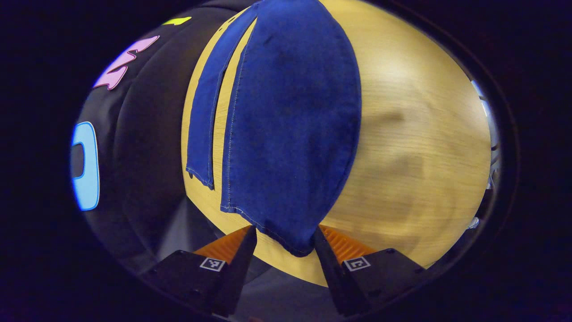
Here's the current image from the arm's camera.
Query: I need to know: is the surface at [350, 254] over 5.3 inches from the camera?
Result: no
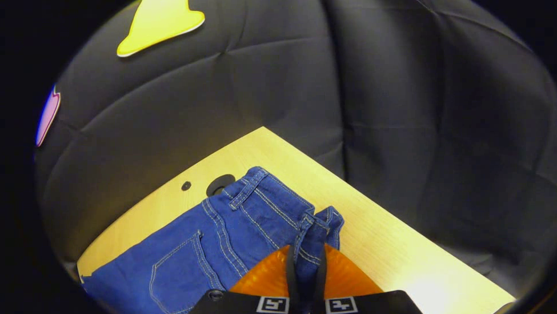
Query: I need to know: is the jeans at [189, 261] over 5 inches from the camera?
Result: yes
